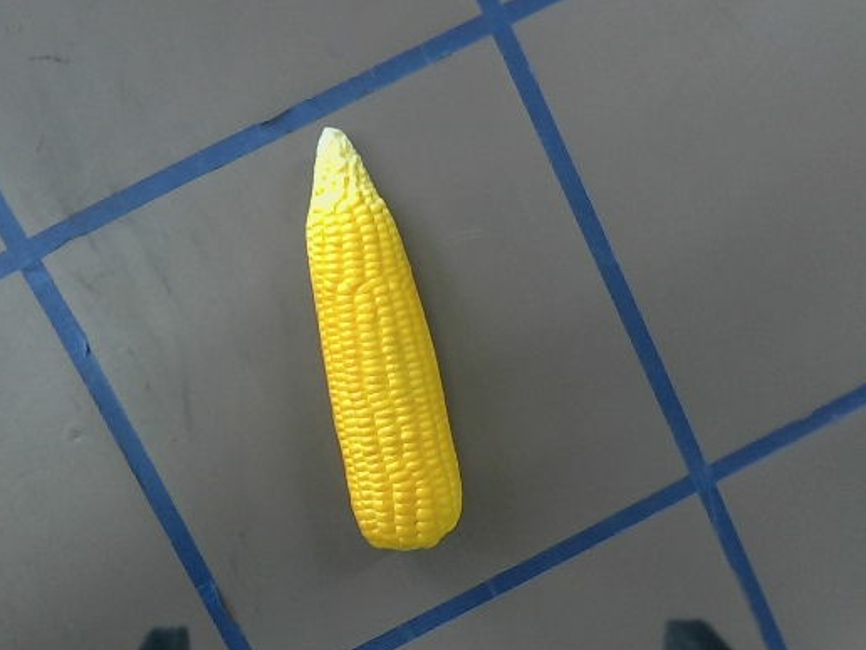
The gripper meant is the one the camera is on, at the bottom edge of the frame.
Going by the picture from the wrist, should the gripper shift up or shift down to point at the corn near 391,420? Up.
Along the gripper's pointing direction, how far is the fingertip plane from the corn near 391,420? 161 millimetres.
